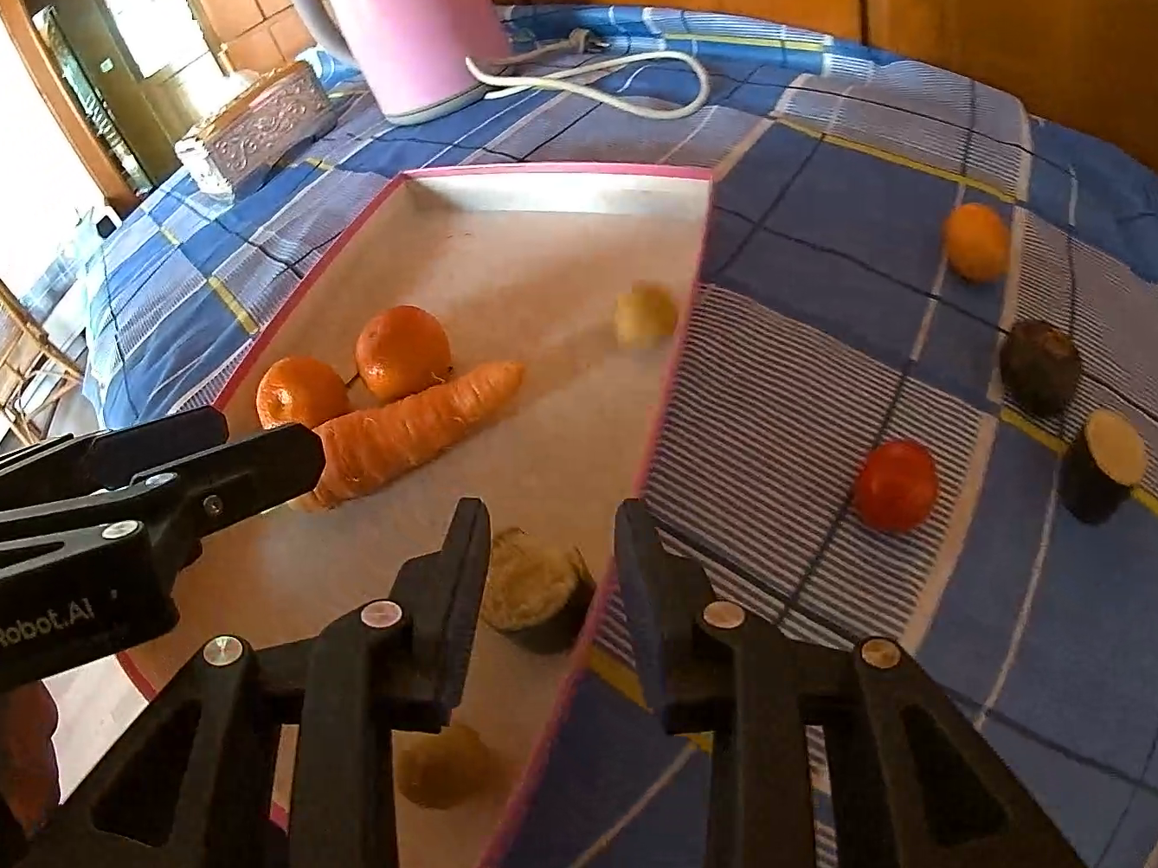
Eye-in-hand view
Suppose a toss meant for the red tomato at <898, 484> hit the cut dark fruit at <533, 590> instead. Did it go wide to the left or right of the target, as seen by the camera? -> left
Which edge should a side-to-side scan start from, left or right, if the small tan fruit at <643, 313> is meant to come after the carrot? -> left
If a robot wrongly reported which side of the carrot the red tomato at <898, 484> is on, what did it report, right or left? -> left
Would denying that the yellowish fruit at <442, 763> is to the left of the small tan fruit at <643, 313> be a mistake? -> yes
